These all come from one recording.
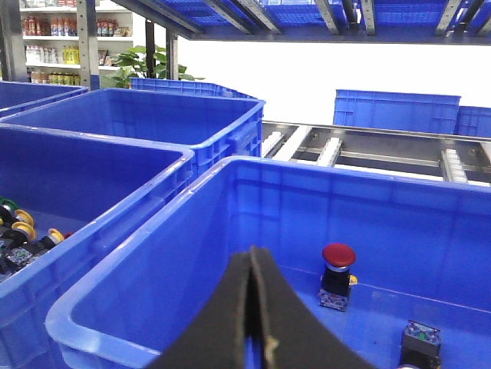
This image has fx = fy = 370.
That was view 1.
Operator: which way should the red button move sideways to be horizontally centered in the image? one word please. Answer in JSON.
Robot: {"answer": "left"}
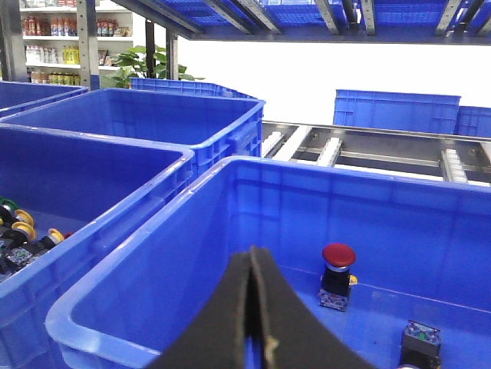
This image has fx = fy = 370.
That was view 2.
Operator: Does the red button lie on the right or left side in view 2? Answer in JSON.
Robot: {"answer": "right"}
